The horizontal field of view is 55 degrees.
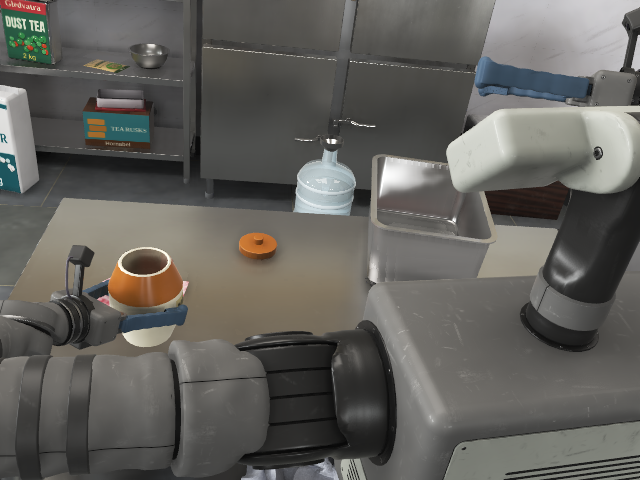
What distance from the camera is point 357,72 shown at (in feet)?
9.401

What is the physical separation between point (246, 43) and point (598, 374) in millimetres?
2573

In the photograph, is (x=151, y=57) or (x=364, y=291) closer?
(x=364, y=291)

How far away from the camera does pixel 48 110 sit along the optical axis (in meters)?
3.444

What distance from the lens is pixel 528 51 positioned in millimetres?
3472

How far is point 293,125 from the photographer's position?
2.986 m

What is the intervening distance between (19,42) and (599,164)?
3.119 meters

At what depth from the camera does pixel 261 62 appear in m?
2.805

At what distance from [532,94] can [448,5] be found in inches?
83.65

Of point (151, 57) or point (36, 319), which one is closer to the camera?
point (36, 319)

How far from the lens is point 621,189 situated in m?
0.441

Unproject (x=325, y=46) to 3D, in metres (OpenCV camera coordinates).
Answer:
(0.025, -0.880, 2.787)

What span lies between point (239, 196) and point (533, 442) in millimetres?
2908

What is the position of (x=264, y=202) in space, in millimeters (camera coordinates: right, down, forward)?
(-297, -200, 3273)

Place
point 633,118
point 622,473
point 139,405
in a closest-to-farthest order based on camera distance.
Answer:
point 633,118 < point 139,405 < point 622,473

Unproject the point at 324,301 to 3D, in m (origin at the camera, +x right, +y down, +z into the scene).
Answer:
(0.009, 0.127, 1.267)

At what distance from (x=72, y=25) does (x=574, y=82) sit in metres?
3.114

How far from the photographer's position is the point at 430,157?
3141 millimetres

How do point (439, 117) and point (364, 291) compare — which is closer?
point (364, 291)

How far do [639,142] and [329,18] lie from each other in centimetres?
248.1

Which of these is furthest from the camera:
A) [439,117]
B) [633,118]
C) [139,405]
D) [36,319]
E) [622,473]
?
[439,117]

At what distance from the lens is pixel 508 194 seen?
11.153 feet

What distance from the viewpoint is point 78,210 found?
1.442 metres
